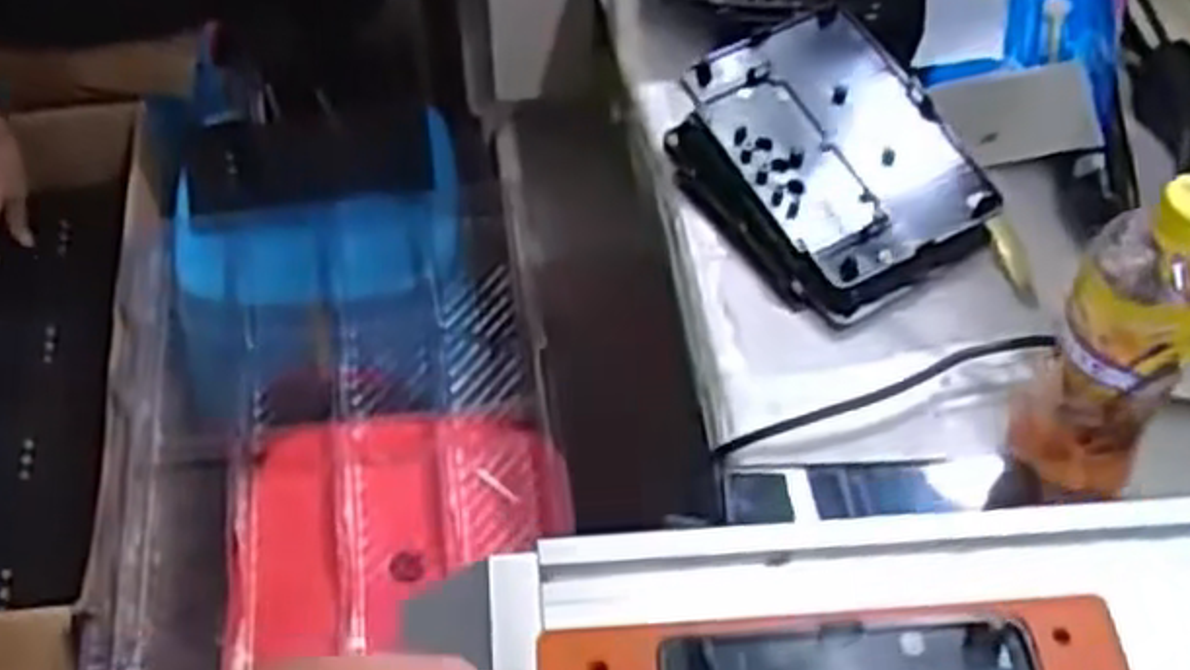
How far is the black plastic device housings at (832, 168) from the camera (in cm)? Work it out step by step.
Edge pixels: (732, 43), (914, 286)
Real size ~ 19.5 cm
Apparent size = sqrt((914 - 732)**2 + (286 - 43)**2) = 304 px
Focal length ~ 1300 px
Depth = focal length * real size / apparent size = 1300 * 19.5 / 304 = 83.4 cm
